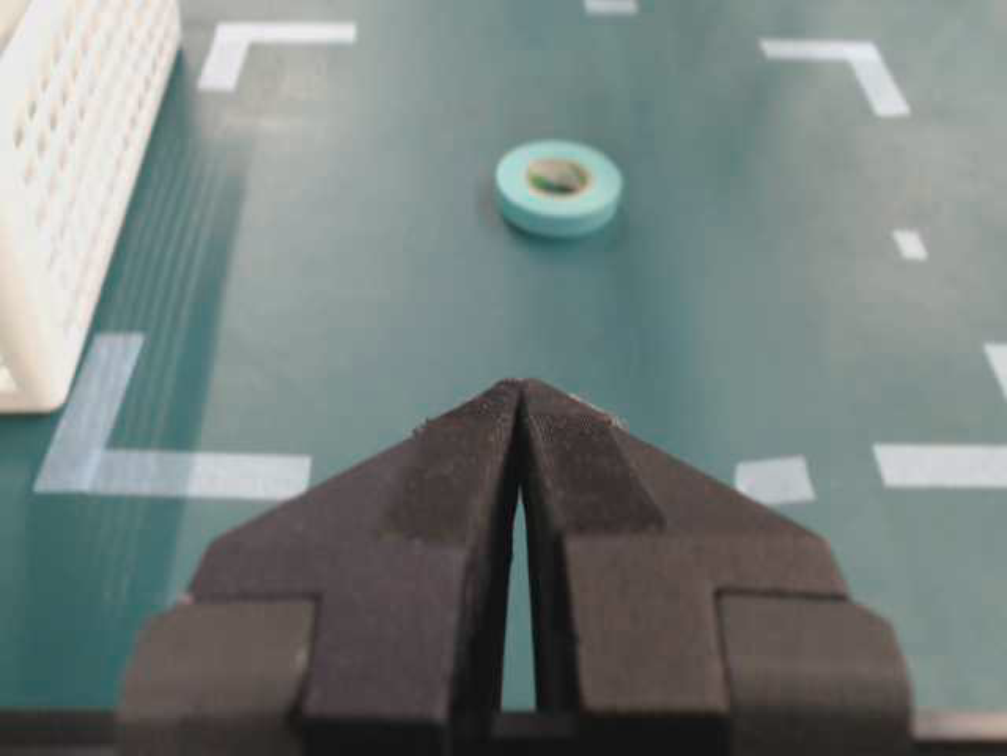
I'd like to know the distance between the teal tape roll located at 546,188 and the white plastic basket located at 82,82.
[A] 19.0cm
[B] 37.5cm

A

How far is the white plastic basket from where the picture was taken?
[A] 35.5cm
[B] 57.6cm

A

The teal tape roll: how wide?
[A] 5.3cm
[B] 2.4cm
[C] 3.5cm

A

